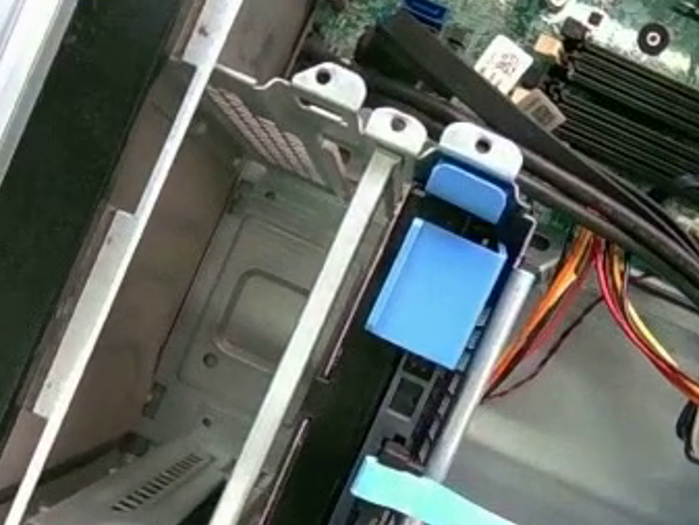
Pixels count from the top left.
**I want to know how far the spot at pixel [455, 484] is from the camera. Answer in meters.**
0.323 metres

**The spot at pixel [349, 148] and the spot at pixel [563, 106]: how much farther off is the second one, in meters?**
0.093 metres

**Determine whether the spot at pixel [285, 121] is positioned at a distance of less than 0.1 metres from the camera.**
nope

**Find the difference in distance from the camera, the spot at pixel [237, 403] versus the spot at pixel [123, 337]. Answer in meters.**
0.070 metres

